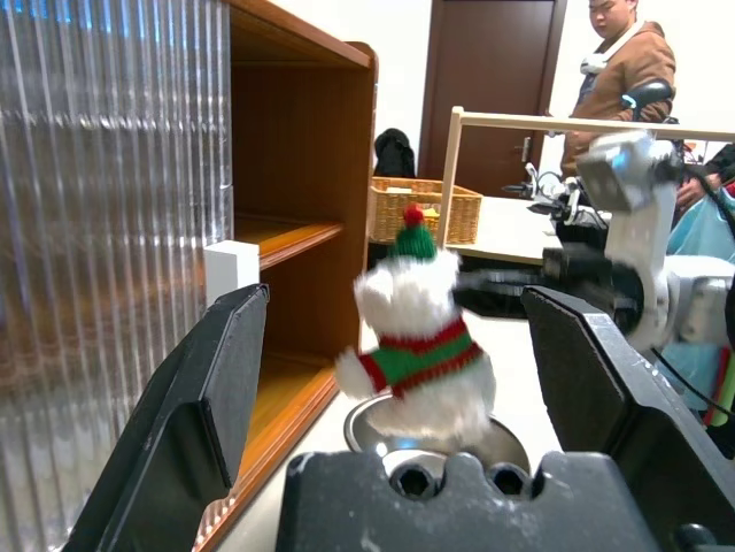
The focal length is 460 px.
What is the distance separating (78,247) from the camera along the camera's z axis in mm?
180

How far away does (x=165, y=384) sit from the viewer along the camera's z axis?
7.1cm

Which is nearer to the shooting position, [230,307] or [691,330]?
[230,307]

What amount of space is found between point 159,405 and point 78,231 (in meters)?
0.144

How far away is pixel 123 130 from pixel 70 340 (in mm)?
91

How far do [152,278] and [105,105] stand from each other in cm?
8.0

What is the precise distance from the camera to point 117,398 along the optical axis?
0.674ft

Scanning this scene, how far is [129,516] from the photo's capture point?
0.186 ft

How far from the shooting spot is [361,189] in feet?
1.558

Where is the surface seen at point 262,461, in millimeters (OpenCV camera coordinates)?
(-78, 138, 334)

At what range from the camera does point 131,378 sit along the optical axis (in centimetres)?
21.2

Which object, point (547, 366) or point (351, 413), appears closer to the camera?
point (547, 366)

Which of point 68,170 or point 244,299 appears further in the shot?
point 68,170

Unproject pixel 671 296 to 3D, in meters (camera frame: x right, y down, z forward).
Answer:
(0.186, 0.012, 0.274)

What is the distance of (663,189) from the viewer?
0.245m

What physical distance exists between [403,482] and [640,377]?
1.65 inches

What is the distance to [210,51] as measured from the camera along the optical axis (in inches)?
9.22

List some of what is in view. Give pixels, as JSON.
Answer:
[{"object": "person", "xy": [616, 52]}]
